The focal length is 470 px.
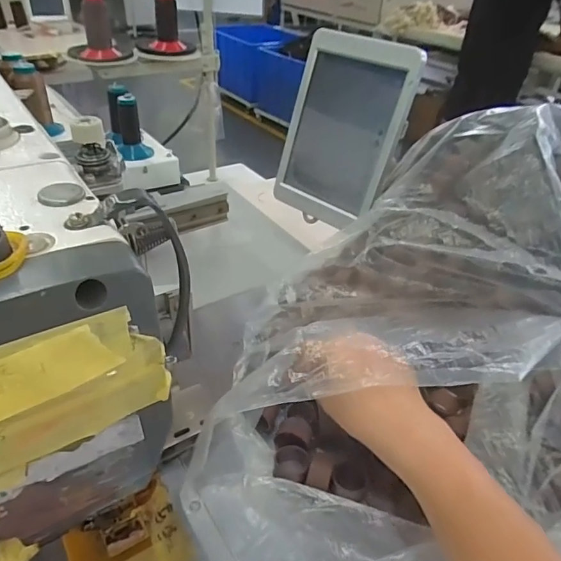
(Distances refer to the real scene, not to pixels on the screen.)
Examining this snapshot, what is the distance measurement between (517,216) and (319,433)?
0.902 ft

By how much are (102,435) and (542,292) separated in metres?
0.347

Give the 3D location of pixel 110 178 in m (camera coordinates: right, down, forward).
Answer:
(-0.114, -0.068, 0.310)

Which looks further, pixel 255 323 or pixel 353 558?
pixel 255 323

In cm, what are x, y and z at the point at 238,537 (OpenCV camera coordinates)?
(-3.2, 19.5, 34.6)

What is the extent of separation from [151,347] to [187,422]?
0.735 ft

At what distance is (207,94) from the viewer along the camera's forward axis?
3.283ft

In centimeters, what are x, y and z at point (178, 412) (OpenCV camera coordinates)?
(-9.1, 11.8, 41.3)

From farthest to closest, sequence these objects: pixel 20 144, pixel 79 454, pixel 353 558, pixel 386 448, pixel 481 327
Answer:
pixel 481 327
pixel 353 558
pixel 386 448
pixel 20 144
pixel 79 454

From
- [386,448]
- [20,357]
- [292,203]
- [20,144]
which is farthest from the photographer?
[292,203]

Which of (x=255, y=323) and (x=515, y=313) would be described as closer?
(x=515, y=313)

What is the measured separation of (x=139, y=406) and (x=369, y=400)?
6.33 inches

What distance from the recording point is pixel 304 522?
0.354 metres

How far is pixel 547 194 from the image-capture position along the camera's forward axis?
436 millimetres

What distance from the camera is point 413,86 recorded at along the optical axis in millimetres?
505

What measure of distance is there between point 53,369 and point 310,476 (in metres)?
0.254

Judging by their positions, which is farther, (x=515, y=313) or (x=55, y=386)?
(x=515, y=313)

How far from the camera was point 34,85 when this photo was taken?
2.198 feet

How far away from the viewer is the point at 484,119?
0.562 meters

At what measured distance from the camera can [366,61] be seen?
1.778 ft

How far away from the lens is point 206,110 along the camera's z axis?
102.0 cm

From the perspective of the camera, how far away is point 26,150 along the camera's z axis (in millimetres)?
268

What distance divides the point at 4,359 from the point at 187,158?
0.982 metres
